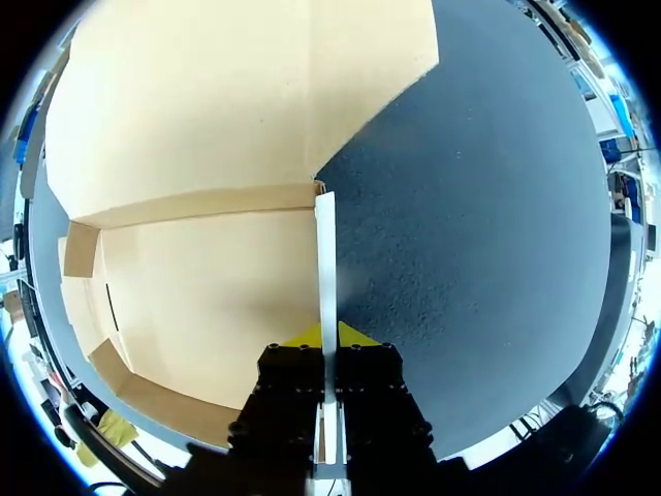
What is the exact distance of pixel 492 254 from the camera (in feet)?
0.355

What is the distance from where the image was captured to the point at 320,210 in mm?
74

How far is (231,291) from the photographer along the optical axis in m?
0.110

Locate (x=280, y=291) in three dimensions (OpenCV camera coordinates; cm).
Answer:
(-2.7, 2.3, 11.1)

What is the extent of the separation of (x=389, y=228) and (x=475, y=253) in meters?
0.057

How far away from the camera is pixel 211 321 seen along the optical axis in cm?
11.3

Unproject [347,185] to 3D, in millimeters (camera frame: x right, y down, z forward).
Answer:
(7, -31, 104)

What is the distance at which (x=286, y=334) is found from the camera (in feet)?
0.376

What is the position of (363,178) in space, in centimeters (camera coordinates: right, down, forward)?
(1.5, -3.5, 10.3)

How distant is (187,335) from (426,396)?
0.170 m

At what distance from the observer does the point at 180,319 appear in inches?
4.44

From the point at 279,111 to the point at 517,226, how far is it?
16.3 centimetres

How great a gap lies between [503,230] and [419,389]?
11.8 centimetres

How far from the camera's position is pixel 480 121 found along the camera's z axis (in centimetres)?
10.0

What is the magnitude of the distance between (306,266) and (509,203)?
5.30 inches

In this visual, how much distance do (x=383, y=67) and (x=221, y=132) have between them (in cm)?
10.1

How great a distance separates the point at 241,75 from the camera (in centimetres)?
9.2

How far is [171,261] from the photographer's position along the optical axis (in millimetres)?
108
